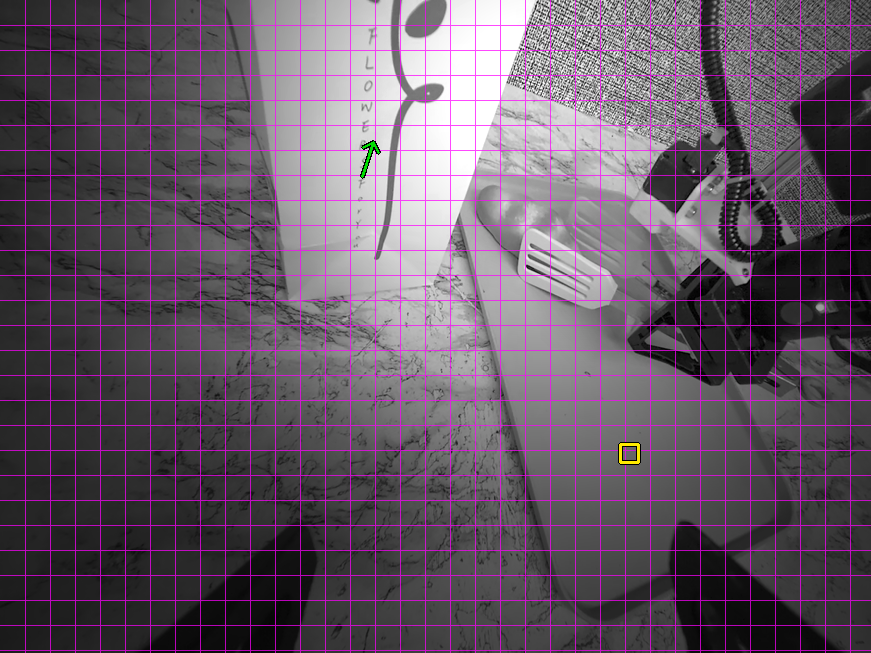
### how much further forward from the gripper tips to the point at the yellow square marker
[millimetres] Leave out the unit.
169

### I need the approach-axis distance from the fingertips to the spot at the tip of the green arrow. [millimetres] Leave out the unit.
146

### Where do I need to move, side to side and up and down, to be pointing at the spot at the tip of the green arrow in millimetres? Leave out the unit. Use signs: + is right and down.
-56, -86

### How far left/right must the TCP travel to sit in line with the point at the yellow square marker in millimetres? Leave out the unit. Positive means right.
120

